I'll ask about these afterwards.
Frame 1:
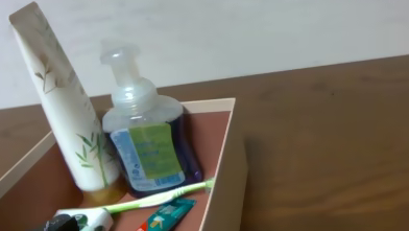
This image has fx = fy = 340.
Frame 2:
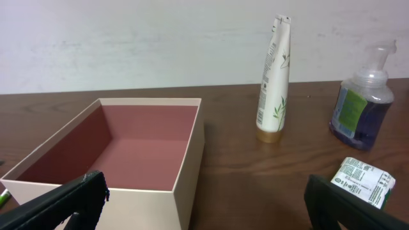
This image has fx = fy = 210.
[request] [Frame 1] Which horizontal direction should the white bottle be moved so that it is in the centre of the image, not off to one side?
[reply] right
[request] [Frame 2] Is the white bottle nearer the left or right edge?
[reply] right
